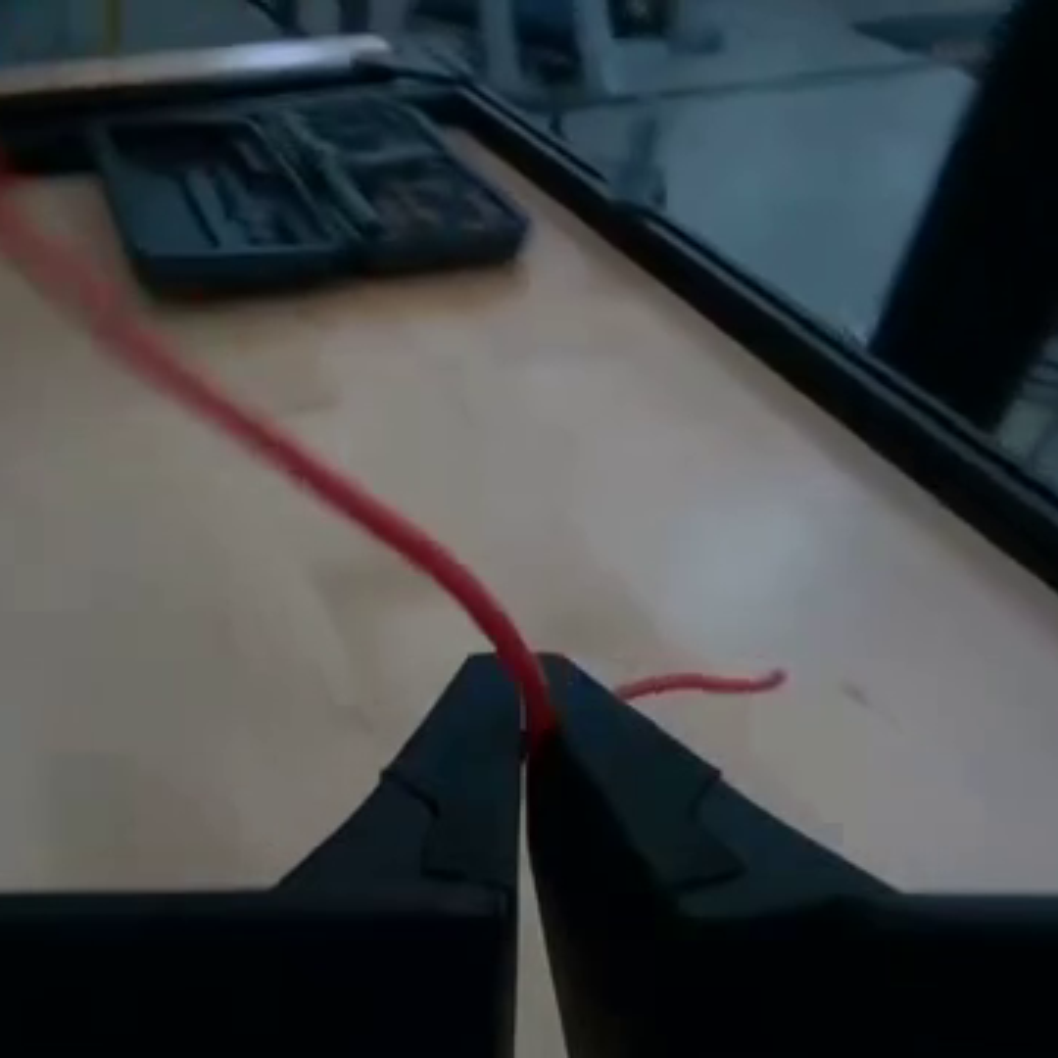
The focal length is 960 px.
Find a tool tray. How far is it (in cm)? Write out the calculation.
Location: (280, 195)
Endpoints: (115, 213), (475, 175)
Span in pixels = √((475 - 115)² + (213 - 175)²) = 362 px
Actual span ≈ 17.2 cm
Depth = focal length × actual span / span in pixels = 960 × 17.2 / 362 = 45.6 cm
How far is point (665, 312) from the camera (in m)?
0.419
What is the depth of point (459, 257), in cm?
43.2
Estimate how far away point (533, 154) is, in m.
0.512
